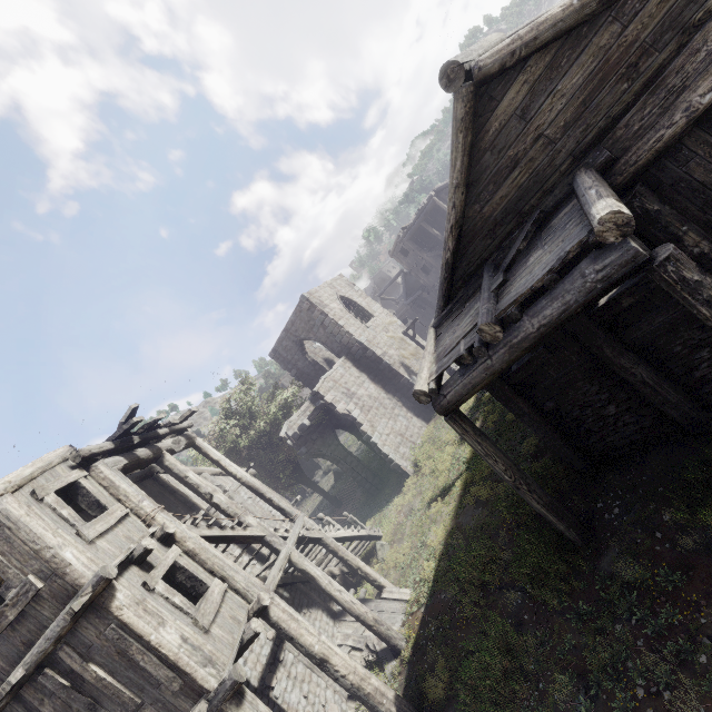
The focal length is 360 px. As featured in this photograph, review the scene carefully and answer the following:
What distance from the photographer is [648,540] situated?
6.56 metres

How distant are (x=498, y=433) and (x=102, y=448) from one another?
529 inches

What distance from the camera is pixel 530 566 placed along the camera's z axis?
7.67m

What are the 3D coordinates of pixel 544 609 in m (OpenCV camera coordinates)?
(3.91, 5.25, 7.39)

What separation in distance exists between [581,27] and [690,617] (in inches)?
347

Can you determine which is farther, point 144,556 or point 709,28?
point 144,556

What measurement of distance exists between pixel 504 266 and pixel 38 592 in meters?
10.5

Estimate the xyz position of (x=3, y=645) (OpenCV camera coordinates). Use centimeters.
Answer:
(-619, 509, 625)

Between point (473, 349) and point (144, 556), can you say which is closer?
point (473, 349)

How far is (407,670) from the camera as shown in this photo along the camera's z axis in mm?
9602

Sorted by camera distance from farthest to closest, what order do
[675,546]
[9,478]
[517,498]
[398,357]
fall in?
[398,357] → [517,498] → [9,478] → [675,546]

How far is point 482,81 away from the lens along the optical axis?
19.3ft

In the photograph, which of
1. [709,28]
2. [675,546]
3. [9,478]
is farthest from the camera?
[9,478]

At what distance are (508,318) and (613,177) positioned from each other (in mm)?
2913

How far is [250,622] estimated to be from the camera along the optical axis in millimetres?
7129

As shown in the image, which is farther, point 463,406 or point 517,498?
point 463,406

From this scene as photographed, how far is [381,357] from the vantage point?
2270cm

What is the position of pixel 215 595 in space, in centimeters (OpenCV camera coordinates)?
(-303, 516, 766)

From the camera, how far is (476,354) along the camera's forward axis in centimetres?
645

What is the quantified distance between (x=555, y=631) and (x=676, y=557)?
257 centimetres

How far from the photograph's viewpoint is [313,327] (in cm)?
2366

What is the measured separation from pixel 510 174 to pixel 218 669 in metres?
10.4

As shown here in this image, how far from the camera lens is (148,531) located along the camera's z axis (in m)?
8.02
